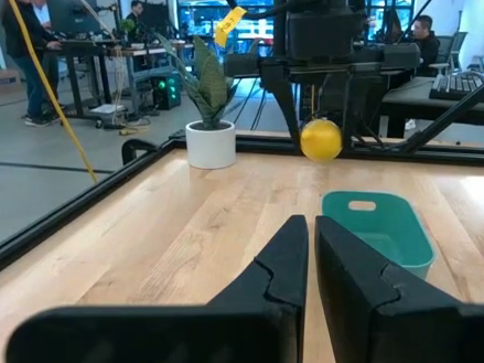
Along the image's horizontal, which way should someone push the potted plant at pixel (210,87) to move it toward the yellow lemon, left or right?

right

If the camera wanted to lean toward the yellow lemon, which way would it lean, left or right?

right

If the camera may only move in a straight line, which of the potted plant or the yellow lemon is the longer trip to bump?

the potted plant

